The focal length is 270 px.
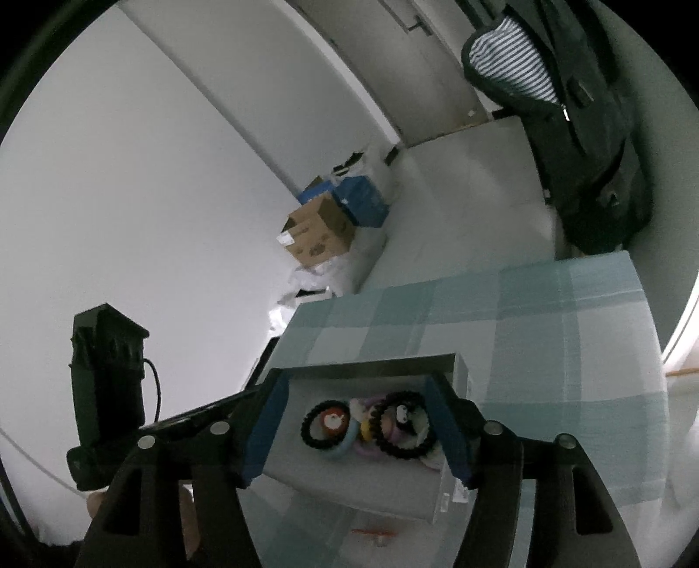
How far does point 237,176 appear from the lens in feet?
3.430

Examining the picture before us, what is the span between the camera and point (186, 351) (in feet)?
2.872

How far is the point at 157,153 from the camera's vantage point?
747 millimetres

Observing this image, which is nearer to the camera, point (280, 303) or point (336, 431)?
point (336, 431)

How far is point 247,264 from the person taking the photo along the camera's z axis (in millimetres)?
1092

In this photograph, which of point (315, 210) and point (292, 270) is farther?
point (292, 270)

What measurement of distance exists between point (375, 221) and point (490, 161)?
760 mm

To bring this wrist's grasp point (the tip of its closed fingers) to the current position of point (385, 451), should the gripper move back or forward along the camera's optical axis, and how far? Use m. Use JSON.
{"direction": "forward", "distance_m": 0.034}

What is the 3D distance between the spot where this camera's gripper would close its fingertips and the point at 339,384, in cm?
9.7

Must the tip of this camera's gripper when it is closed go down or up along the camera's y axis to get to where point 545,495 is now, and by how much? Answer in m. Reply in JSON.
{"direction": "down", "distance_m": 0.019}

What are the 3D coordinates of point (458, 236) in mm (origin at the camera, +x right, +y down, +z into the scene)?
(399, -263, 981)

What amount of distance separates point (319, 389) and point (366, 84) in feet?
8.138

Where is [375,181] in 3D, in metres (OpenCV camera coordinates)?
(0.105, -0.674, 1.373)

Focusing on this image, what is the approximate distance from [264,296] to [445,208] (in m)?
0.923

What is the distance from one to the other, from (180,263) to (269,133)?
2.787 feet

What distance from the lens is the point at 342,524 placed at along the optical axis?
0.515ft

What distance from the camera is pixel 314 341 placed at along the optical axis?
338 mm

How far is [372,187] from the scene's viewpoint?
1343mm

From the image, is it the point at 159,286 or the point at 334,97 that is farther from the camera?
the point at 334,97

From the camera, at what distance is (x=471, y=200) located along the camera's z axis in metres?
1.086

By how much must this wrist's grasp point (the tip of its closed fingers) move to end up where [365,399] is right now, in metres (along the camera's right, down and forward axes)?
(0.006, 0.041, 0.081)

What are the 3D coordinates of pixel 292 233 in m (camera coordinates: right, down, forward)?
(-0.271, -0.300, 1.098)

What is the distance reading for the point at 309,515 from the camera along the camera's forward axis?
17.6 centimetres

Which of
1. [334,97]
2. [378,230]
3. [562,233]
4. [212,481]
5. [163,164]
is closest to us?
[212,481]

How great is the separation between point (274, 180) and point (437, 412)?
135.3 cm

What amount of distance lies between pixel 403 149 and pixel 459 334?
2490 mm

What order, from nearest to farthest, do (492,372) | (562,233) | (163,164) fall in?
(492,372)
(562,233)
(163,164)
